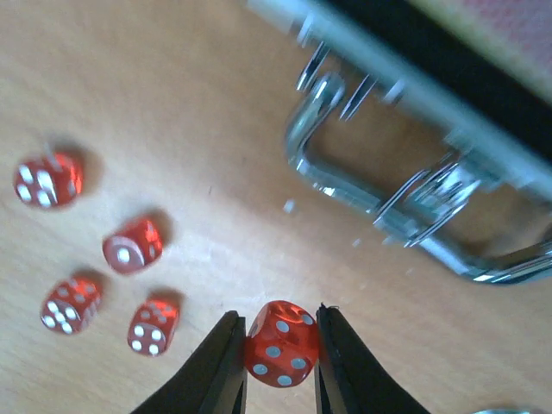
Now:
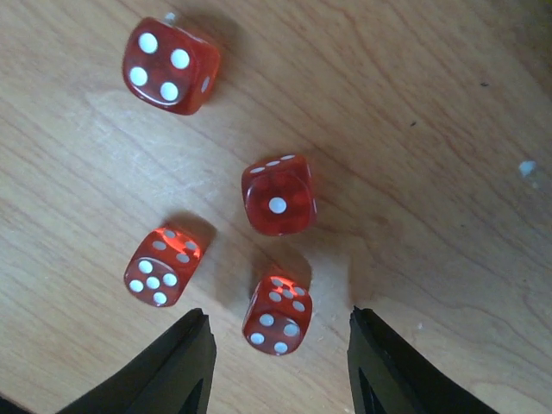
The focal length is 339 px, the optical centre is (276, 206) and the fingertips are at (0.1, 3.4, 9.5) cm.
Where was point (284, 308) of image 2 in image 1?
[152, 323]
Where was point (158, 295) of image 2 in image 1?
[64, 326]
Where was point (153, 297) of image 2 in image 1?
[62, 328]
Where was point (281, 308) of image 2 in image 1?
[149, 323]
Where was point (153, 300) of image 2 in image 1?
[64, 331]
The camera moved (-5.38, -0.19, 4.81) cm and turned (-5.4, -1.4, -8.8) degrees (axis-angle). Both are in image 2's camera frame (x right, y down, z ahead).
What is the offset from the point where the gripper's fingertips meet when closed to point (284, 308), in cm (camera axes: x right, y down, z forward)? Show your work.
Match in image 1: (152, 323)
Lens distortion: small
Corrected for the turn = (152, 323) rotated by (5.4, 1.4, 8.8) degrees = (151, 269)
Disparity in x = 151 − 284 = -133 px
Pixels from centre = 151 − 276 = -125 px
Depth = (focal length × move right − pixels from centre × move ahead) / disparity = (339 × (-5.38) − (-125) × 4.81) / (-133) = (-1823.82 − (-601.25)) / (-133) = -1222.57 / (-133) = 9.2 cm
Right of the camera = (x − centre x) × depth / focal length = (284 − 276) × 9.2 / 339 = 0.2 cm
Down from the camera = (y − centre y) × depth / focal length = (308 − 206) × 9.2 / 339 = 2.8 cm
Offset = (right, down, depth) − fingertips = (0.2, 2.8, 9.2) − (0.1, 3.4, 9.5) = (0.1, -0.6, -0.3) cm
Between the fingers? yes
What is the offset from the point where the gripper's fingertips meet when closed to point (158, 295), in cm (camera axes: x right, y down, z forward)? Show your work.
Match in image 1: (64, 326)
Lens distortion: small
Corrected for the turn = (64, 326) rotated by (5.4, 1.4, 8.8) degrees = (67, 258)
Disparity in x = 67 − 158 = -91 px
Pixels from centre = 67 − 276 = -209 px
Depth = (focal length × move right − pixels from centre × move ahead) / disparity = (339 × (-5.38) − (-209) × 4.81) / (-91) = (-1823.82 − (-1005.29)) / (-91) = -818.53 / (-91) = 9.0 cm
Right of the camera = (x − centre x) × depth / focal length = (158 − 276) × 9.0 / 339 = -3.1 cm
Down from the camera = (y − centre y) × depth / focal length = (295 − 206) × 9.0 / 339 = 2.4 cm
Offset = (right, down, depth) − fingertips = (-3.1, 2.4, 9.0) − (0.1, 3.4, 9.5) = (-3.2, -1.0, -0.5) cm
Between the fingers? maybe
